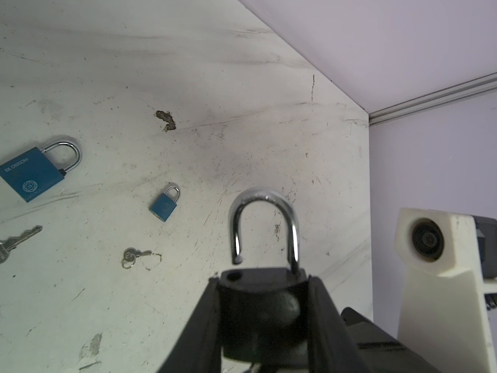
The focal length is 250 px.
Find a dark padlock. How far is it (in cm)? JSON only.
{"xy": [263, 294], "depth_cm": 8.5}
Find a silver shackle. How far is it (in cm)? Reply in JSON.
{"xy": [292, 250], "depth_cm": 10.0}
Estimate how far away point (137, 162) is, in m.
0.31
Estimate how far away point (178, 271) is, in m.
0.32
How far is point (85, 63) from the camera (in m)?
0.29
